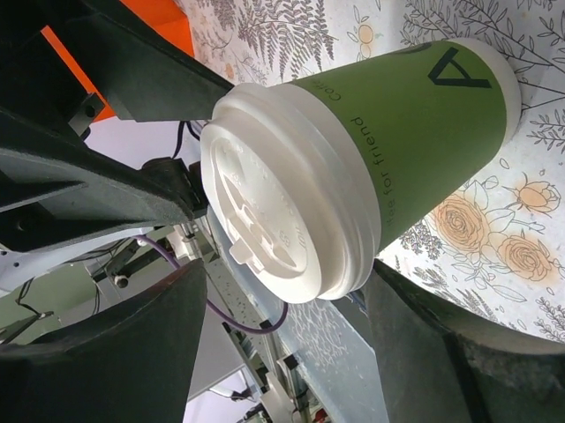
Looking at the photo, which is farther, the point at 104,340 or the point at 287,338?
the point at 287,338

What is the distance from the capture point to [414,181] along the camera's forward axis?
0.138 metres

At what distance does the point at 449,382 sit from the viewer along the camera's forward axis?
6.9 cm

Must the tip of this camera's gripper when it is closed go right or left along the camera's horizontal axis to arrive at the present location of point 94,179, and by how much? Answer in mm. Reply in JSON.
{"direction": "left", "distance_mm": 62}

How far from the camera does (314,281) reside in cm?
12.7

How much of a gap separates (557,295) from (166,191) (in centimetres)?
19.8

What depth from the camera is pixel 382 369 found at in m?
0.119

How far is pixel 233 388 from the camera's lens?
3.102 meters

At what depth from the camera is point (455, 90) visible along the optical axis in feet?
0.488

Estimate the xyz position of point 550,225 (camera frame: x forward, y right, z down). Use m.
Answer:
(0.180, 0.128, 0.007)

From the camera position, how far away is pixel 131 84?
6.76 inches

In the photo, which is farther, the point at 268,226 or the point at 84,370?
the point at 268,226

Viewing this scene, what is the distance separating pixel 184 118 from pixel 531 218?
0.578ft

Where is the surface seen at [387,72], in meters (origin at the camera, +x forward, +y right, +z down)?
(0.147, 0.041, -0.054)

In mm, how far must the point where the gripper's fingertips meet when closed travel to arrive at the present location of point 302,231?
35

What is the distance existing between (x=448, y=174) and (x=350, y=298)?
0.286 meters

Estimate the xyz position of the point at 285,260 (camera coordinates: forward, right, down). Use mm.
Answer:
(138, 1, 18)

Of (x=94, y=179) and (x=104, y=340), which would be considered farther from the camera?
(x=94, y=179)

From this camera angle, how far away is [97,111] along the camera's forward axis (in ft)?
0.649

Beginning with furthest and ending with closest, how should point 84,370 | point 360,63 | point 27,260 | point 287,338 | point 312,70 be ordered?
1. point 287,338
2. point 27,260
3. point 312,70
4. point 360,63
5. point 84,370

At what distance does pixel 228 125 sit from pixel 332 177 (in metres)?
0.040

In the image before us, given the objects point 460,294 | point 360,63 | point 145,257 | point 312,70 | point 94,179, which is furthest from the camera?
point 145,257

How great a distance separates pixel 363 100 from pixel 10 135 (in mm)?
113

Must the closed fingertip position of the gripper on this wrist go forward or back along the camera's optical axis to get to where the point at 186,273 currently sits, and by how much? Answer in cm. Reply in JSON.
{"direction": "back", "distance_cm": 2.8}

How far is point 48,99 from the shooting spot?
16.6 centimetres

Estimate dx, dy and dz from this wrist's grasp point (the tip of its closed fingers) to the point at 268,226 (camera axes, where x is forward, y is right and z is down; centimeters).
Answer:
(-1.4, -0.6, -1.5)

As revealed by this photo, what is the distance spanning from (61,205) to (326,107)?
0.105 meters
